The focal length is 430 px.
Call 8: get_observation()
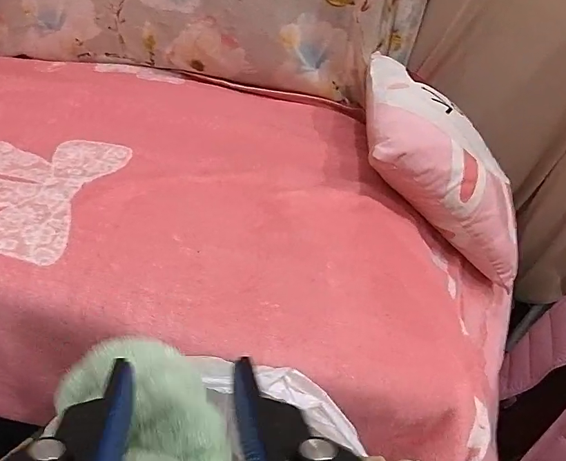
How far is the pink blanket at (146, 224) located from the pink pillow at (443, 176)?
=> The distance separating the pink blanket at (146, 224) and the pink pillow at (443, 176) is roughly 17.0 inches.
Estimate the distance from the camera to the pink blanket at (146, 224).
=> The depth of the pink blanket at (146, 224) is 17.9 inches.
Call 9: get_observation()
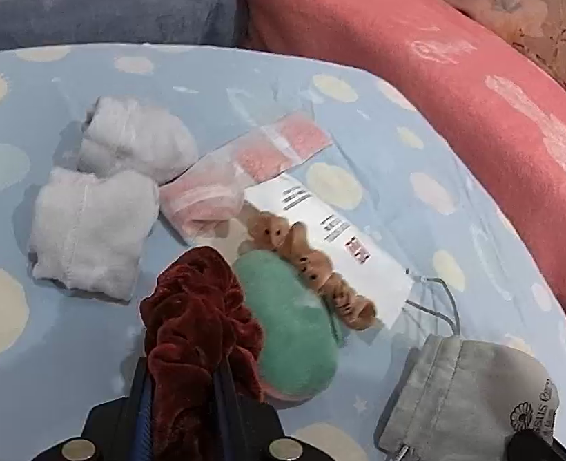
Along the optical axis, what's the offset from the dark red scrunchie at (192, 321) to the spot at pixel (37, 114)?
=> The distance from the camera to the spot at pixel (37, 114) minus the distance to the dark red scrunchie at (192, 321) comes out to 5.3 inches.
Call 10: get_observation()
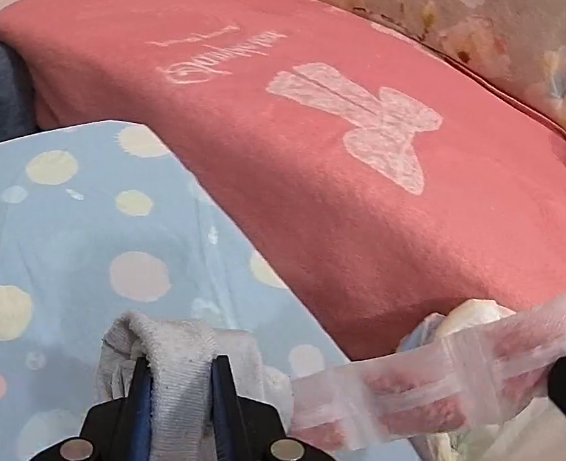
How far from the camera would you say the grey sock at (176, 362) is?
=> From where the picture was taken, the grey sock at (176, 362) is about 4.5 inches away.
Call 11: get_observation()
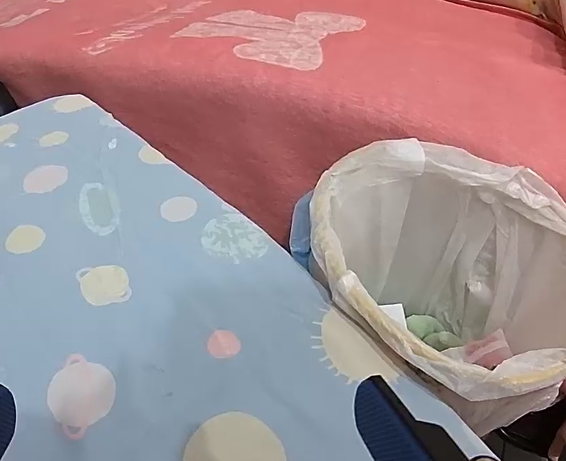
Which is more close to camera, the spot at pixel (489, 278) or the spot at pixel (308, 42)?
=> Depth-wise, of the spot at pixel (489, 278) and the spot at pixel (308, 42), the nearer is the spot at pixel (489, 278).
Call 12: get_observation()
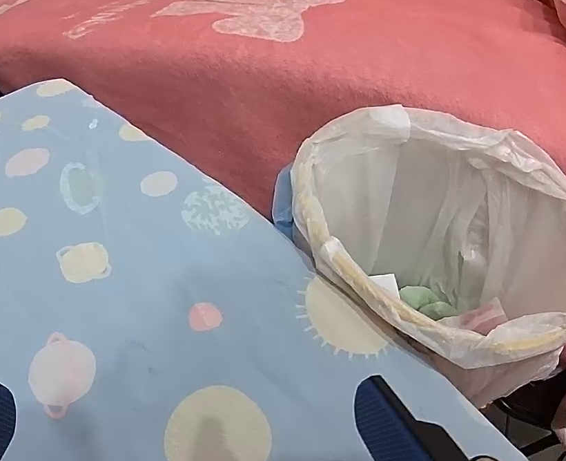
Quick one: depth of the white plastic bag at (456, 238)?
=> From where the picture was taken, the white plastic bag at (456, 238) is about 16.7 inches away.
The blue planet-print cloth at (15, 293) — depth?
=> The photo places the blue planet-print cloth at (15, 293) at a depth of 9.1 inches.
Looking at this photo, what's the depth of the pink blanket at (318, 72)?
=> In this image, the depth of the pink blanket at (318, 72) is roughly 15.8 inches.
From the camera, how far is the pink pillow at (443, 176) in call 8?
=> The distance between the lens and the pink pillow at (443, 176) in call 8 is 24.0 inches.
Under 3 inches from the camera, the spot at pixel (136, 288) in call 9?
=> nope
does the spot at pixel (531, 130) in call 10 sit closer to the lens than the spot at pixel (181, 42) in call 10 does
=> nope
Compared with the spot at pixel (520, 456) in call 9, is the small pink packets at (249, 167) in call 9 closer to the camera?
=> nope
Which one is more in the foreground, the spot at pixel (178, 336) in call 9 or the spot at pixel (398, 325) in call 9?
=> For the spot at pixel (178, 336) in call 9 versus the spot at pixel (398, 325) in call 9, closer to the camera is the spot at pixel (178, 336) in call 9.
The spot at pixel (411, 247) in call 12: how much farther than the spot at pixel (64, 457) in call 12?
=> The distance from the camera to the spot at pixel (411, 247) in call 12 exceeds that to the spot at pixel (64, 457) in call 12 by 11.4 inches.
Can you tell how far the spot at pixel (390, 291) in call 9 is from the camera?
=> The range from the camera to the spot at pixel (390, 291) in call 9 is 9.5 inches.
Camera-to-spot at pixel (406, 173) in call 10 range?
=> From the lens, the spot at pixel (406, 173) in call 10 is about 18.1 inches away.
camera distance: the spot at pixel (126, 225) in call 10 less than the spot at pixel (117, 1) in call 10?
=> yep
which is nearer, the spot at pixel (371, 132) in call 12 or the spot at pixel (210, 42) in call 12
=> Checking the spot at pixel (371, 132) in call 12 against the spot at pixel (210, 42) in call 12, the one with less depth is the spot at pixel (371, 132) in call 12.
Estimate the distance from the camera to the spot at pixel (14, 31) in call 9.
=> Seen from the camera, the spot at pixel (14, 31) in call 9 lies at a depth of 14.2 inches.
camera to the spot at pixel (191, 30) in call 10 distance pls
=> From where the picture was taken, the spot at pixel (191, 30) in call 10 is about 22.0 inches away.
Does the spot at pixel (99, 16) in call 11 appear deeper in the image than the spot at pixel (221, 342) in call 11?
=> yep
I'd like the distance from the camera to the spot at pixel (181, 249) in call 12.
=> In camera coordinates, the spot at pixel (181, 249) in call 12 has a depth of 10.5 inches.
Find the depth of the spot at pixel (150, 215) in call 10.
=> The spot at pixel (150, 215) in call 10 sits 13.7 inches from the camera.
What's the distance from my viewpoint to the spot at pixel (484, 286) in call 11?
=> The scene depth at the spot at pixel (484, 286) in call 11 is 16.3 inches.
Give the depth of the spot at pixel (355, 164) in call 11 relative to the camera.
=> The spot at pixel (355, 164) in call 11 sits 13.9 inches from the camera.
